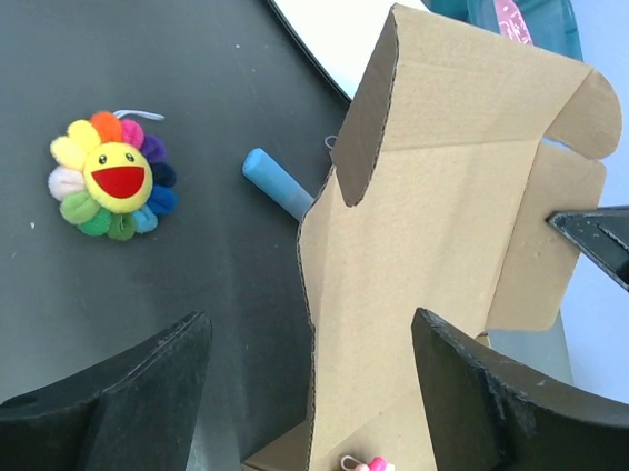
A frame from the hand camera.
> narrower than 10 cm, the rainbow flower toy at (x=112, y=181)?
yes
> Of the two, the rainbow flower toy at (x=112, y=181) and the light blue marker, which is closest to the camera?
rainbow flower toy
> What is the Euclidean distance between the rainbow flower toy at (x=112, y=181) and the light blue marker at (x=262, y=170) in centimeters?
11.0
